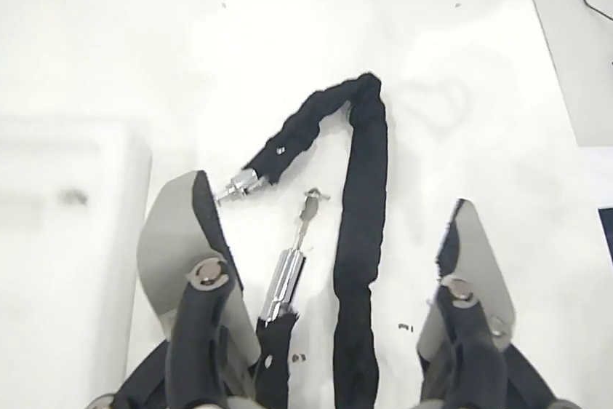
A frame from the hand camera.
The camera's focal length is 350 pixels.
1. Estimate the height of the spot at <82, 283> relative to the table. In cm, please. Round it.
3
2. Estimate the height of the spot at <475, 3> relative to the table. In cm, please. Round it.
0
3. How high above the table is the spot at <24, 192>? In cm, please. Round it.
3
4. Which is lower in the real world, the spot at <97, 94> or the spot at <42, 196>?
spot at <97, 94>
